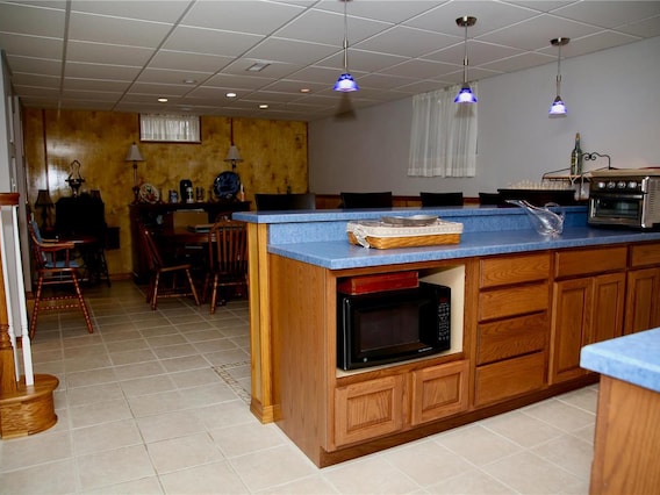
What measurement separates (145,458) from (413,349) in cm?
133

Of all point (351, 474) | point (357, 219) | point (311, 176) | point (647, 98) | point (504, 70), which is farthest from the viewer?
point (311, 176)

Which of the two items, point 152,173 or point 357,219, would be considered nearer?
point 357,219

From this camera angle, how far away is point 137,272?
698 centimetres

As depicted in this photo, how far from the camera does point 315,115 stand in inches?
312

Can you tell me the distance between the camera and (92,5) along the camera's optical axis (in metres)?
3.13

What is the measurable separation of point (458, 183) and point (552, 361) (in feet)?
10.7

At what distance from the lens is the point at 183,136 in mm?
7737

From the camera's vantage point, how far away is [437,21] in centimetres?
353

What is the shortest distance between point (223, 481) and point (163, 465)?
324mm

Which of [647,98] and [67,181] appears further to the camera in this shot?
[67,181]

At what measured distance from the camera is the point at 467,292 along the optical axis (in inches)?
98.0

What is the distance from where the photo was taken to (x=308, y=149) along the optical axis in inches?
344

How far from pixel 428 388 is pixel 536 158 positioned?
327cm

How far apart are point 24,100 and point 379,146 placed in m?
4.52

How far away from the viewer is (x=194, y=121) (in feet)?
25.6

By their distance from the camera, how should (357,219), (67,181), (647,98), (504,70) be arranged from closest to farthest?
(357,219), (647,98), (504,70), (67,181)

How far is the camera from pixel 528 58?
451 centimetres

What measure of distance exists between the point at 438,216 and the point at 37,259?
3.53m

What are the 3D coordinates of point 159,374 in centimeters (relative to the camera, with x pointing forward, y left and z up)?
(337, 113, -85)

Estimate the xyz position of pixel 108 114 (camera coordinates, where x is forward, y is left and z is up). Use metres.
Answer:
(7.22, 3.16, 1.90)

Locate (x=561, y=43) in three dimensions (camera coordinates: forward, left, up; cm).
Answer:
(403, -183, 161)
